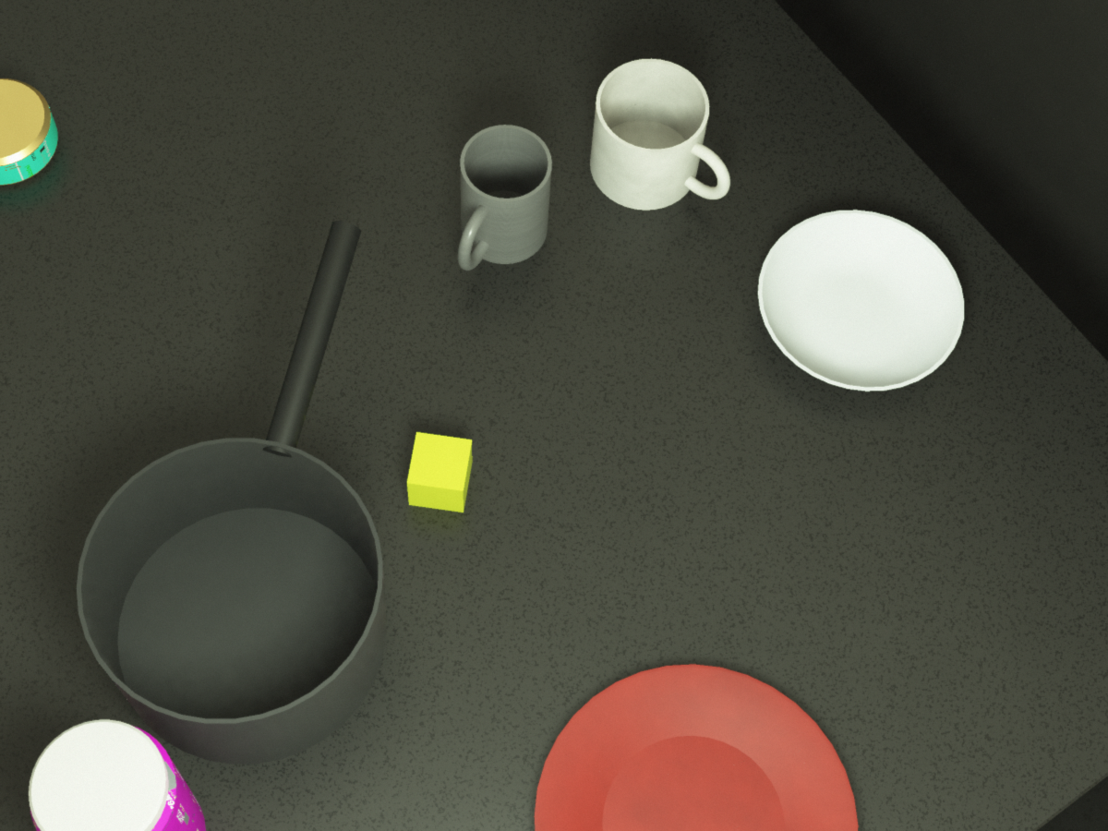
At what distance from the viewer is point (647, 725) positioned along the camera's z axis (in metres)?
1.214

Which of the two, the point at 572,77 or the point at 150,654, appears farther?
the point at 572,77

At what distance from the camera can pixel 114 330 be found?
1341 mm

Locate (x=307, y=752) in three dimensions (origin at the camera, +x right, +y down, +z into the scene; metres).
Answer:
(-0.172, 0.235, 1.204)

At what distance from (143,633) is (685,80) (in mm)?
597

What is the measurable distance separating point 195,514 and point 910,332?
0.570 metres

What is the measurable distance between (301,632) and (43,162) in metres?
0.454

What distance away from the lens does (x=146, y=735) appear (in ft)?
3.504

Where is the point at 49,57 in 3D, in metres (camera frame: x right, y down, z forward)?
(-0.423, -0.300, 1.449)

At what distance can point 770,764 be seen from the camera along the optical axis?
1207 mm

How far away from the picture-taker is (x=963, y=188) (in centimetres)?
168.5

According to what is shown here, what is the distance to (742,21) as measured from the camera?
4.905ft

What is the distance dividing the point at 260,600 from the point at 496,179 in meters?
0.390

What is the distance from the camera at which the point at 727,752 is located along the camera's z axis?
47.74 inches

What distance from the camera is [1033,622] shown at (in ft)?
4.159

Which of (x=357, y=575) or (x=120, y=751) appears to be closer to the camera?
(x=120, y=751)

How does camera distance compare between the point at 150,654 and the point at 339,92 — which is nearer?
the point at 150,654

